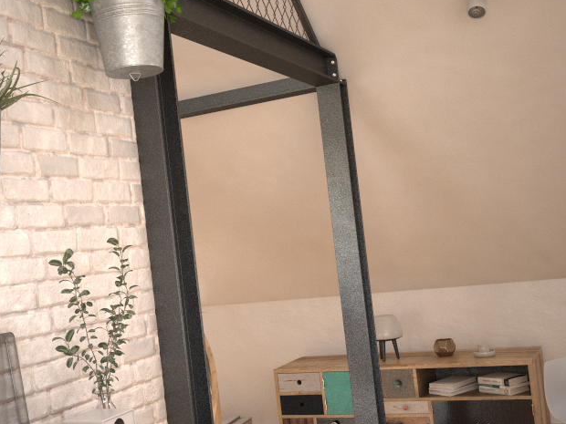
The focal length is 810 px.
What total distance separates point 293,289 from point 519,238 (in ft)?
5.77

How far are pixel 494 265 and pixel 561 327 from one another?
61 centimetres

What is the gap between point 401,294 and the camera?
237 inches

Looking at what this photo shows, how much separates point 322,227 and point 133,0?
3441 millimetres

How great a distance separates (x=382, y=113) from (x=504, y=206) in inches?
41.8

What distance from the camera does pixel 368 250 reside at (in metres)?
5.69

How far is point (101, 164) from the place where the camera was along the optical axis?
245 centimetres

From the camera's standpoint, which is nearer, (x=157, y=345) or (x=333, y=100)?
(x=157, y=345)

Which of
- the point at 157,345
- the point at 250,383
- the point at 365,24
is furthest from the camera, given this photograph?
the point at 250,383

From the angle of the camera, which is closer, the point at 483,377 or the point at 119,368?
the point at 119,368

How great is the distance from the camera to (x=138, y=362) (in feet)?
8.21

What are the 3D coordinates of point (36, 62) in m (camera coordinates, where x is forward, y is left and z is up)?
(2.23, 0.69, 0.42)

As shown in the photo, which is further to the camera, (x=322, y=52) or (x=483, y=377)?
(x=483, y=377)

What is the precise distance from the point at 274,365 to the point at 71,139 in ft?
14.3

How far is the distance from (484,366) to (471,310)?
2.22ft

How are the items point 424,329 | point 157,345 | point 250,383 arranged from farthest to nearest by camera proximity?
point 250,383 → point 424,329 → point 157,345

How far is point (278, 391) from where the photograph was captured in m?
5.76

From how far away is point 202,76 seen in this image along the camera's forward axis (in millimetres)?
4654

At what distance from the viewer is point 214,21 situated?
3.20 meters

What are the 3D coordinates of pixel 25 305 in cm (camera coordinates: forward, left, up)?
(206, 67, -24)

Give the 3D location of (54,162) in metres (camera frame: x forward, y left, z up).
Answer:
(2.24, 0.64, 0.14)

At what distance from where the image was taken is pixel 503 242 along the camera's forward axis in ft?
17.7

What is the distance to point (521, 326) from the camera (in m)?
5.69
